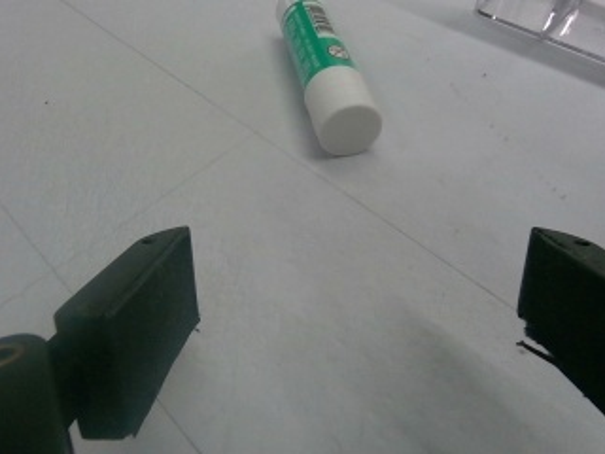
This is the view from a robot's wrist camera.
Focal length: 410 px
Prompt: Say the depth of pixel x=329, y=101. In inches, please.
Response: 6.1

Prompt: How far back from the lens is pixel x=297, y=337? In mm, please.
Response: 128

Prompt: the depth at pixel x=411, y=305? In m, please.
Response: 0.133

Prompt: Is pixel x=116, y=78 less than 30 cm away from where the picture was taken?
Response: yes

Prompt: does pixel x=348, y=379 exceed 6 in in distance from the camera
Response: no

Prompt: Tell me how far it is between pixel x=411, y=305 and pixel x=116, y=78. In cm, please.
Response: 17.7

